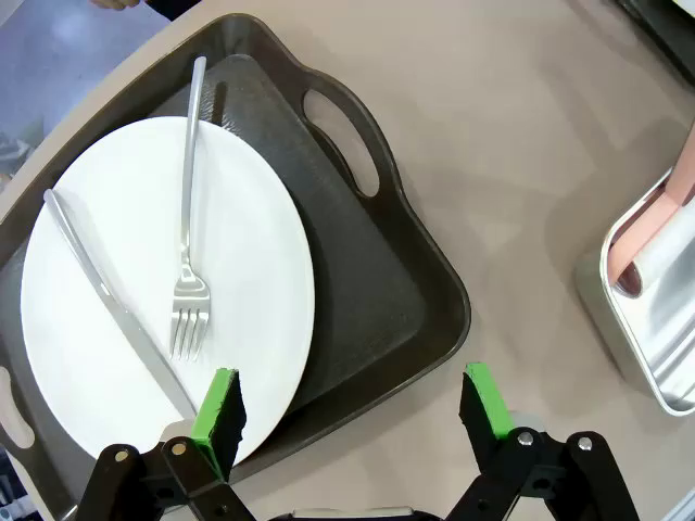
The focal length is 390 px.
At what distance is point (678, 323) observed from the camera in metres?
0.21

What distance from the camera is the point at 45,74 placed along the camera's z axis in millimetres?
1318

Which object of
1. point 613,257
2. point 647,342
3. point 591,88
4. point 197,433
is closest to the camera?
point 197,433

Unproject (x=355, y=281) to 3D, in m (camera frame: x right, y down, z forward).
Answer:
(0.006, 0.009, 0.241)

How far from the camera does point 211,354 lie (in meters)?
0.23

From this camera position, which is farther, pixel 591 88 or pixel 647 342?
pixel 591 88

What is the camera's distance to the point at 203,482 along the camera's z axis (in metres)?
0.08

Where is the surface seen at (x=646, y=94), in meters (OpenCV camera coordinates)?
(0.242, -0.138, 0.230)

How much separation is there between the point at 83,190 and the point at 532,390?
13.88 inches

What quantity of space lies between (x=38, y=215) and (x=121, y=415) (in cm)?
19.0

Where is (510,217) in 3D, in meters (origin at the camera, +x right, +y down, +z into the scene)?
(0.104, -0.031, 0.235)

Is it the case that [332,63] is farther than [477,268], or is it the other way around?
[332,63]

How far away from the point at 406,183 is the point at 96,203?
0.23 meters

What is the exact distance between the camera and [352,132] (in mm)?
253

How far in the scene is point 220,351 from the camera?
232 mm

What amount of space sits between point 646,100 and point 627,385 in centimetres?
22.0

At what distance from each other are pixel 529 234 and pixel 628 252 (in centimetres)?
7.1

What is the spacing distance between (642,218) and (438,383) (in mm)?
154

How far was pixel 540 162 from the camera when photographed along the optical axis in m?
0.24

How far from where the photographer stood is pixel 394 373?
21.8 centimetres

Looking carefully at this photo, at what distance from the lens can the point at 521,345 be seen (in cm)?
22.5

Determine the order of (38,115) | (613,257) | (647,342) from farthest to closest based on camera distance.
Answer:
(38,115) > (647,342) > (613,257)

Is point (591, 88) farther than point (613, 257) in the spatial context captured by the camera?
Yes
